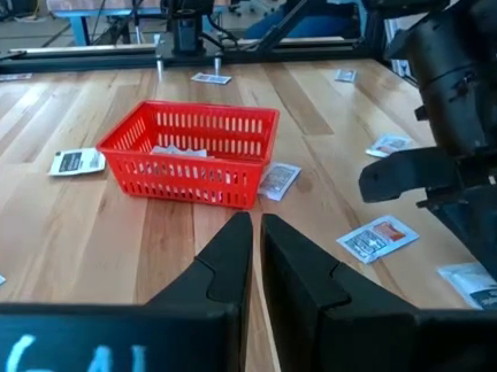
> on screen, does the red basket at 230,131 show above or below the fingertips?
above
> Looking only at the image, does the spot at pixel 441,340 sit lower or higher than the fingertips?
lower
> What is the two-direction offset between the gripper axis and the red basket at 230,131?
left 8 millimetres, down 45 millimetres
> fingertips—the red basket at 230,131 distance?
303 millimetres
